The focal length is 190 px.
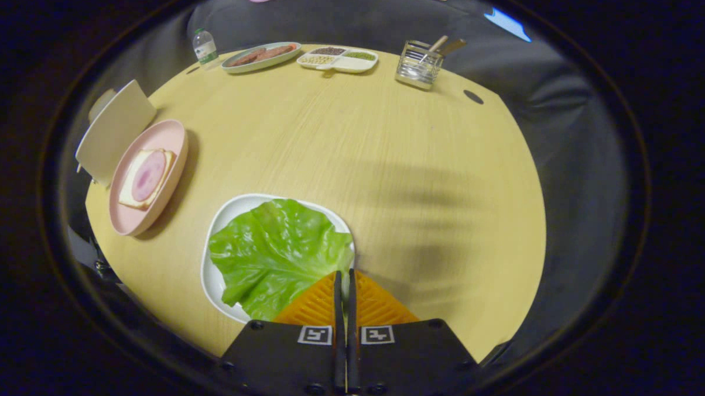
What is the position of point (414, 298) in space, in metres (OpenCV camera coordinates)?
(0.059, 0.108, 0.150)

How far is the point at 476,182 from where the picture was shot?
0.711 ft

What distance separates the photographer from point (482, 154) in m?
0.24

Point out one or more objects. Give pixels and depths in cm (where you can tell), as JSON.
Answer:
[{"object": "lettuce leaf", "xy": [277, 252], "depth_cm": 14.2}, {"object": "small water bottle", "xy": [205, 47]}, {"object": "pink plate", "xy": [171, 138]}, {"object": "white tray", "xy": [221, 218], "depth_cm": 15.6}, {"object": "bread slice", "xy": [130, 194]}, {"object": "cream-coloured toaster", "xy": [112, 130]}]

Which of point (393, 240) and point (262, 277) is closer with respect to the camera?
point (262, 277)

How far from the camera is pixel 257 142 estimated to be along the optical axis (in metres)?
0.21

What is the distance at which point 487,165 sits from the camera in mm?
234

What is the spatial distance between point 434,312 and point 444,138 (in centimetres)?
25.4

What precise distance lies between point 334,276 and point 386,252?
0.06m

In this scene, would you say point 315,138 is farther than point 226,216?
Yes

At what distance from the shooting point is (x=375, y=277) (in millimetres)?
157

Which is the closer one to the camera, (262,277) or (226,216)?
(262,277)

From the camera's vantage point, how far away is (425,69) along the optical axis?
0.26 m

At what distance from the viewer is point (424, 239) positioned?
17.7 centimetres

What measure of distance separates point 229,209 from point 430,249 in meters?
0.20

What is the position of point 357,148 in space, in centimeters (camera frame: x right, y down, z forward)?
(0.6, -6.6, 21.6)

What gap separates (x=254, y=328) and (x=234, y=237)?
0.10 m

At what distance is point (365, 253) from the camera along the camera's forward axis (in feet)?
0.55
